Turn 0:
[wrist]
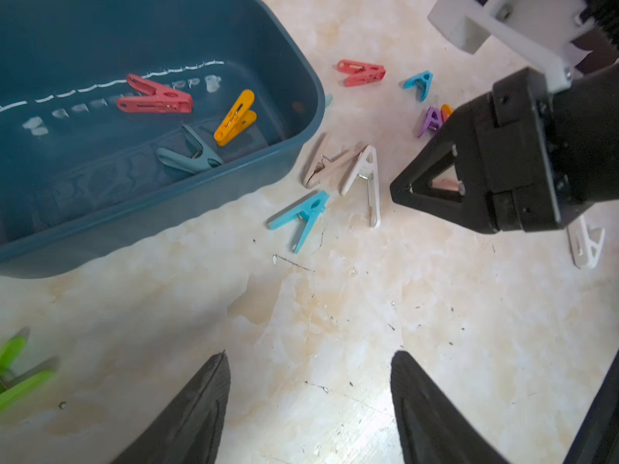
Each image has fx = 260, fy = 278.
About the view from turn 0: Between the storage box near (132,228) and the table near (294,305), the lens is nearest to the storage box.
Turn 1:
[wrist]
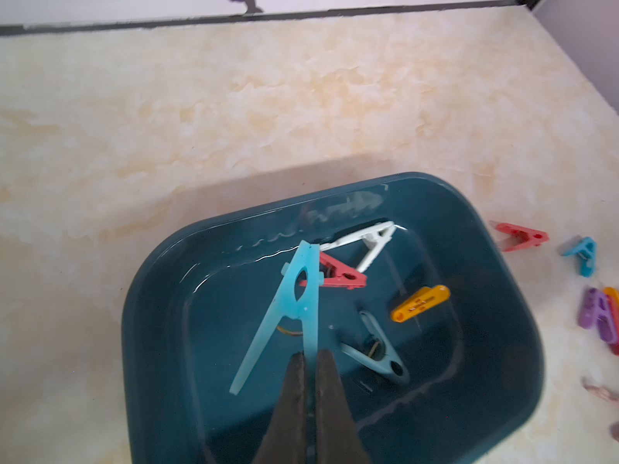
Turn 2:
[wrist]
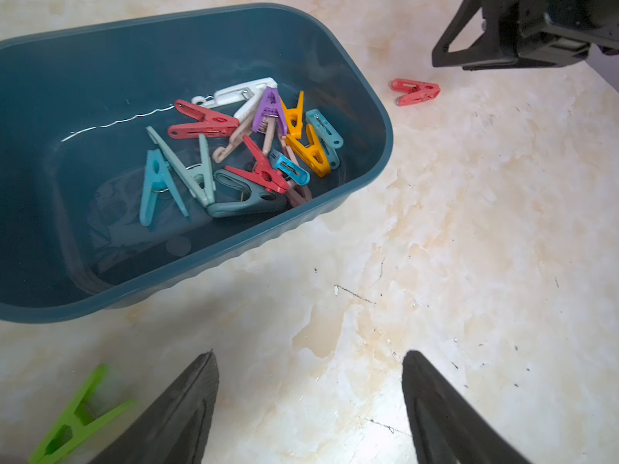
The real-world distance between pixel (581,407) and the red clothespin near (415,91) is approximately 12.0 inches.
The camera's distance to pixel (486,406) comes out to 7.8 inches.
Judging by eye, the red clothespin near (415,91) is 11.5 inches from the camera.
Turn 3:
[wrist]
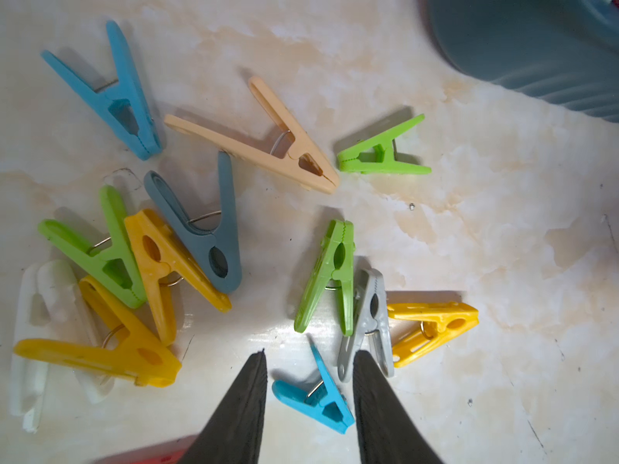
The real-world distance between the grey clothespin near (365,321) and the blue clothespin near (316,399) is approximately 1.8 inches.
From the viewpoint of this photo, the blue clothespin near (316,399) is 5.4 inches away.
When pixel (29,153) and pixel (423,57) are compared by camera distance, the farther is pixel (423,57).
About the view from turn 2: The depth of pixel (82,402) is 5.7 inches.
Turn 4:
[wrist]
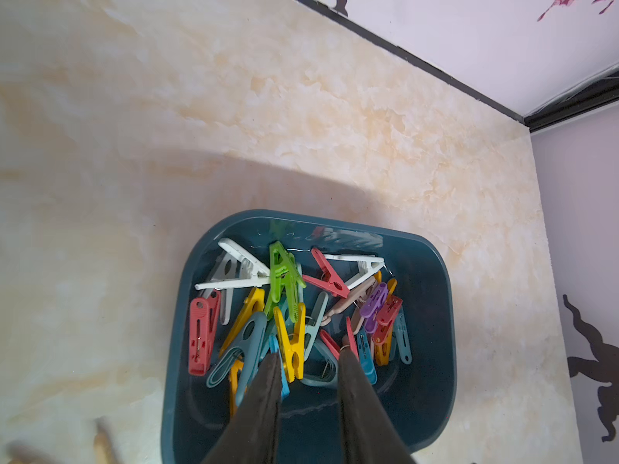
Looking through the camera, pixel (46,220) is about 6.5 inches away.
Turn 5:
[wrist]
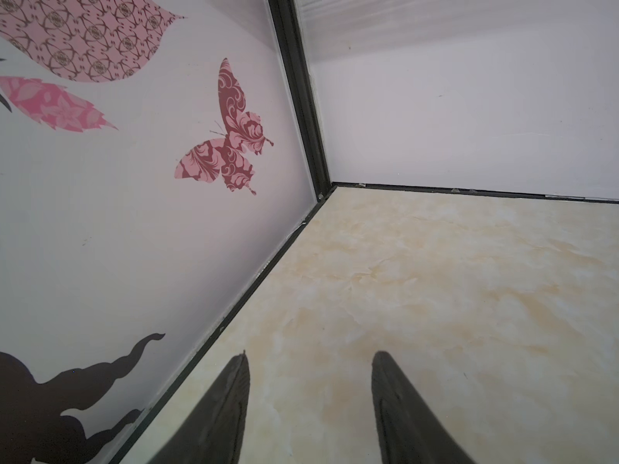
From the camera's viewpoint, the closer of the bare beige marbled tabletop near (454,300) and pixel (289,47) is the bare beige marbled tabletop near (454,300).
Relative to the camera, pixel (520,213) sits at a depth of 14.0 inches.
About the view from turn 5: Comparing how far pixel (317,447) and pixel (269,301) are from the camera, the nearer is pixel (317,447).
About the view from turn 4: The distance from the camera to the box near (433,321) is 10.8 inches.
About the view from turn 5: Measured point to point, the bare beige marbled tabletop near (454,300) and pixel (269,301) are 8.4 inches apart.
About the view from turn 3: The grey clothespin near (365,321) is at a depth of 5.2 inches.
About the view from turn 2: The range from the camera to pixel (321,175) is 9.0 inches.
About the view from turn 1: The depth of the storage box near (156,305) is 6.2 inches.
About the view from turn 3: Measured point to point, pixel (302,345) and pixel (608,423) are 9.6 inches apart.
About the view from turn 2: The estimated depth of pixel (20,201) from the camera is 6.0 inches.
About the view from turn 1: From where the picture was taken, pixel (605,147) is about 15.1 inches away.
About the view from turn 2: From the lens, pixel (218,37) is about 7.9 inches away.
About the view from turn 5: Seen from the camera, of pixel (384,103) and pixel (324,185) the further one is pixel (324,185).
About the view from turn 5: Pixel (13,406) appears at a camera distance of 8.7 inches.
